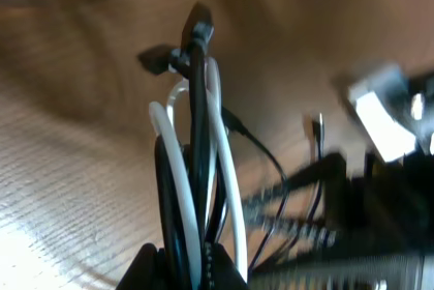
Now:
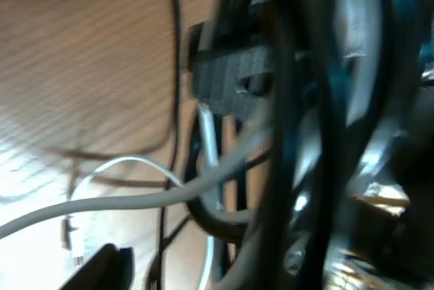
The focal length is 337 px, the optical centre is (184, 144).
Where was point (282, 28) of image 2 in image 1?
moved
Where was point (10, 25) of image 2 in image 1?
[51, 161]
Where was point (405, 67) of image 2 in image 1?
moved
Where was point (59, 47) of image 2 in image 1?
[89, 176]
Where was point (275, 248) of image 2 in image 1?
on the gripper
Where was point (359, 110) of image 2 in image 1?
moved
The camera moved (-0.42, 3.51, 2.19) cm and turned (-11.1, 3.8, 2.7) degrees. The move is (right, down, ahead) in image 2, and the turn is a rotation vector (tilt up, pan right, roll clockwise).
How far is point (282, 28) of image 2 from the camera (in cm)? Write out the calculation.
Same point in image 1: it moved, so can't triangulate
Estimated depth ≈ 7.0 cm
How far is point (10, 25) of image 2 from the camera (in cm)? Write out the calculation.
Same point in image 1: (51, 161)
Lens distortion: small
Corrected for the turn = (51, 161) rotated by (11.1, -3.8, -2.7) degrees = (23, 102)
Parallax in y = 102 − 25 = 77 px
Pixels from centre = 102 − 144 = -42 px
Depth = (focal length × move down − pixels from centre × move ahead) / parallax = (337 × 3.51 − (-42) × 2.19) / 77 = (1182.87 − (-91.98)) / 77 = 1274.85 / 77 = 16.6 cm
